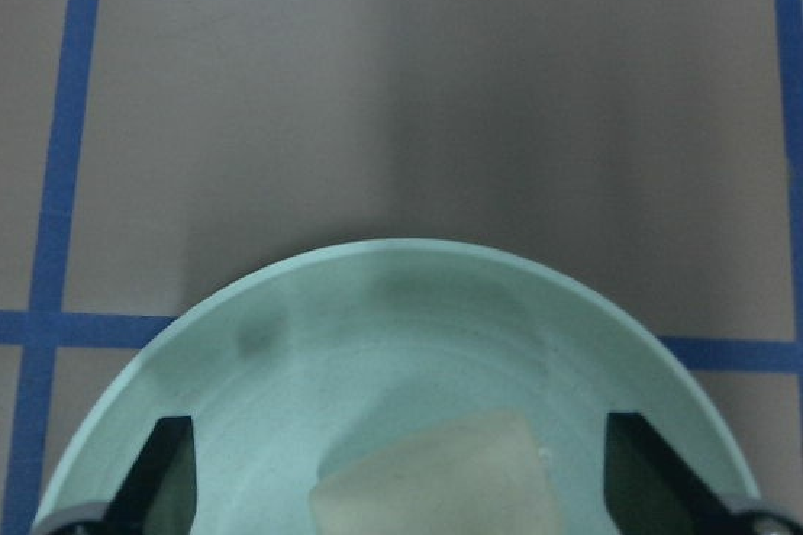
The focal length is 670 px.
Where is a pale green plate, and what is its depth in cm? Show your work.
Position in the image: (344, 347)
Endpoints: (109, 387), (697, 387)
Apparent size = 697 - 109 = 588 px
True size ≈ 15.4 cm
Distance = focal length * true size / apparent size = 670 * 15.4 / 588 = 17.5 cm
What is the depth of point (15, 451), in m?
0.186
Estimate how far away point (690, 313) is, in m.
0.208
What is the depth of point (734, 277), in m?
0.211
